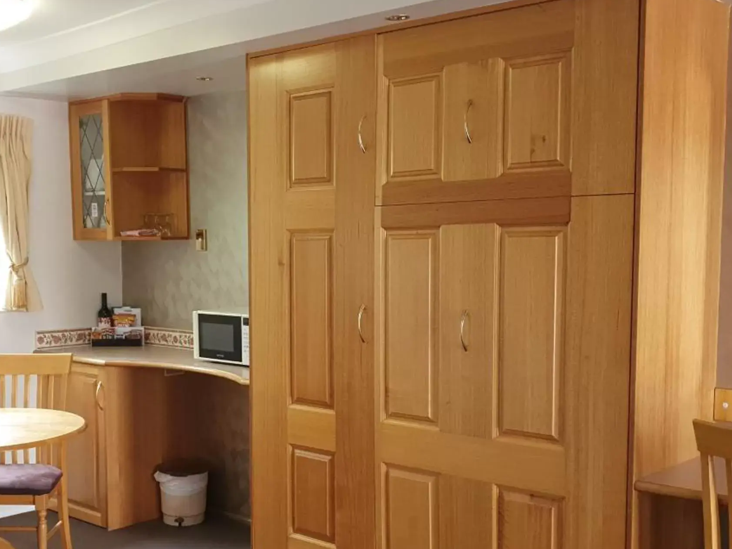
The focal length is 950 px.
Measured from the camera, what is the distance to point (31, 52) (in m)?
4.85

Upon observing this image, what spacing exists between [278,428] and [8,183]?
7.27 ft

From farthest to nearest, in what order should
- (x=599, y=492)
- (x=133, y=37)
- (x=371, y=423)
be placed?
(x=133, y=37) > (x=371, y=423) > (x=599, y=492)

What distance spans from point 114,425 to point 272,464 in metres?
1.18

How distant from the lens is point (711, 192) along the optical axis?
3383mm

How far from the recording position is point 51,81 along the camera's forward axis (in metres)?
4.74

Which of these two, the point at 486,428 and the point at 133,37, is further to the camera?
the point at 133,37

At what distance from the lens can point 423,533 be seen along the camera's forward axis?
3519 mm

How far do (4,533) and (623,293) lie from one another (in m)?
3.32

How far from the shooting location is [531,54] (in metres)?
3.19

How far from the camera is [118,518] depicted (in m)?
4.86

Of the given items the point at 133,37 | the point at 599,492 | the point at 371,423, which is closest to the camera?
the point at 599,492

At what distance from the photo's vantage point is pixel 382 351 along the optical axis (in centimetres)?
363

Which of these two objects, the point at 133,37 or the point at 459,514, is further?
the point at 133,37

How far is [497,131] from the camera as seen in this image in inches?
129

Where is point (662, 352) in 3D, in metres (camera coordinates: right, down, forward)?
(0.95, 0.25, 3.14)

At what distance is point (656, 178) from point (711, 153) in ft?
1.40

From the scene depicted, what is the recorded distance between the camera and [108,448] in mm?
4789

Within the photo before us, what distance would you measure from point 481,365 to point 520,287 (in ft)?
1.02

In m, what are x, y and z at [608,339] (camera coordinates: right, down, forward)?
(0.76, 0.21, 3.06)

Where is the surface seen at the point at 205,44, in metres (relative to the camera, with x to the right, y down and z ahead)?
(-0.67, -0.95, 3.99)

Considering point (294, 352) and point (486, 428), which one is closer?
point (486, 428)

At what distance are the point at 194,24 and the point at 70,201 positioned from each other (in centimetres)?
182
